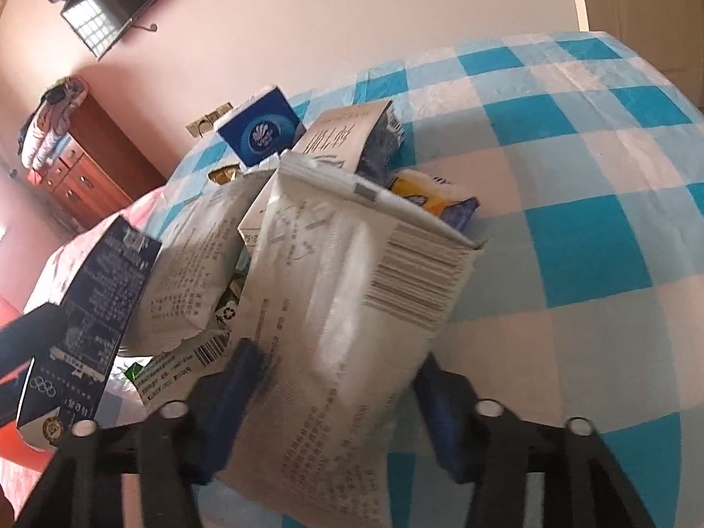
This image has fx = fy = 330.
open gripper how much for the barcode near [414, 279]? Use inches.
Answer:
The barcode near [414, 279]: about 0.9 inches.
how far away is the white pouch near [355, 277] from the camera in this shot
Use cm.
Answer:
It's 10.0 centimetres away.
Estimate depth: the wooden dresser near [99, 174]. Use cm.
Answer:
It's about 156.5 centimetres away.
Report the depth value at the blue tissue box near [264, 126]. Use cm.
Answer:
Close to 22.1 centimetres.
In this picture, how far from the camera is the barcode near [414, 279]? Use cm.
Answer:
Approximately 9.1 centimetres.
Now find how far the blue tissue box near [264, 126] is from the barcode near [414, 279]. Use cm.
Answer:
18.3 centimetres or so.
